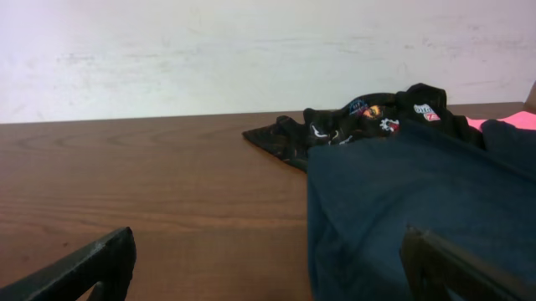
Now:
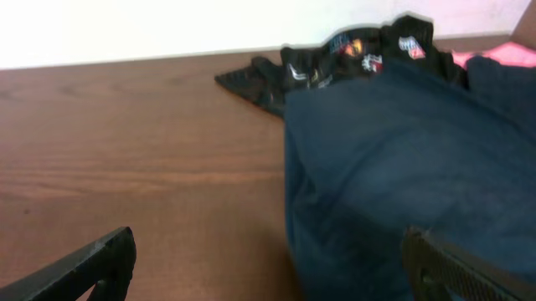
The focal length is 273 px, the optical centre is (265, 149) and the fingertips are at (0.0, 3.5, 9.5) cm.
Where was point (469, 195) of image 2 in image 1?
[496, 249]
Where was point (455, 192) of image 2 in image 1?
[480, 245]
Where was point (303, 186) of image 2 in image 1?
[326, 233]
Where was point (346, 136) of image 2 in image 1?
[366, 187]
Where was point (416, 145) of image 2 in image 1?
[436, 198]
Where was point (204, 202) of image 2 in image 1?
[230, 245]
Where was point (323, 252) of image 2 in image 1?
[346, 296]
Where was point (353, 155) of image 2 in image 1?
[373, 204]
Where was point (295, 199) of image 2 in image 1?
[317, 246]
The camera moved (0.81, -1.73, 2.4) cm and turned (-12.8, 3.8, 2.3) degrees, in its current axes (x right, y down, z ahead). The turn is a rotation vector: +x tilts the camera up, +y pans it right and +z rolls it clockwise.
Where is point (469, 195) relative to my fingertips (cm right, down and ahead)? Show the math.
Same point in image 1: (496, 249)
Lens distortion: small
With the camera's turn undone = (496, 249) rotated by (12.8, -3.8, -2.3) degrees = (459, 173)
Shift in y = 173 - 195 = -22 px
Pixels from centre = 173 - 149 = 24 px
Depth = (focal length * move down - pixels from centre * move ahead) / shift = (273 * (-1.73) - 24 * 2.4) / (-22) = (-472.29 - 57.6) / (-22) = -529.89 / (-22) = 24.1 cm
Right of the camera: about 18.3 cm
Down from the camera: about 4.1 cm
Offset = (right, down, depth) - fingertips = (18.3, 4.1, 24.1) - (0.0, 3.5, 9.5) = (18.3, 0.6, 14.6) cm
Between the fingers? no
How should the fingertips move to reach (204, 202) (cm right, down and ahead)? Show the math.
Same point in image 1: (230, 245)
Lens distortion: small
With the camera's turn undone = (230, 245) rotated by (12.8, -3.8, -2.3) degrees = (216, 183)
Shift in y = 183 - 202 = -19 px
Pixels from centre = 183 - 149 = 34 px
Depth = (focal length * move down - pixels from centre * move ahead) / shift = (273 * (-1.73) - 34 * 2.4) / (-19) = (-472.29 - 81.6) / (-19) = -553.89 / (-19) = 29.2 cm
Right of the camera = (x - centre x) * depth / focal length = (204 - 265) * 29.2 / 273 = -6.5 cm
Down from the camera = (y - centre y) * depth / focal length = (202 - 149) * 29.2 / 273 = 5.7 cm
Offset = (right, down, depth) - fingertips = (-6.5, 5.7, 29.2) - (0.0, 3.5, 9.5) = (-6.5, 2.2, 19.7) cm
Between the fingers? no
